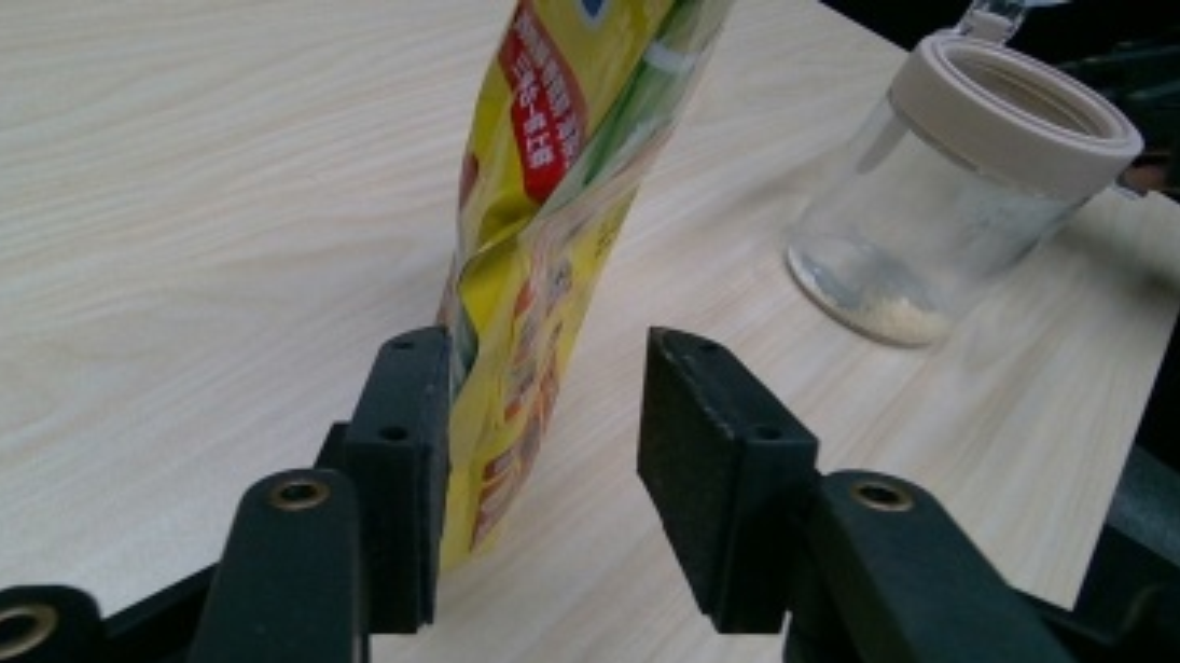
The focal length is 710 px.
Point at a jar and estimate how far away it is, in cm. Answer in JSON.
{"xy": [948, 195], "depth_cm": 24.3}
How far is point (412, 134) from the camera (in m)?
0.300
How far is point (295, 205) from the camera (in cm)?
25.3
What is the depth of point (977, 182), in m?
0.236
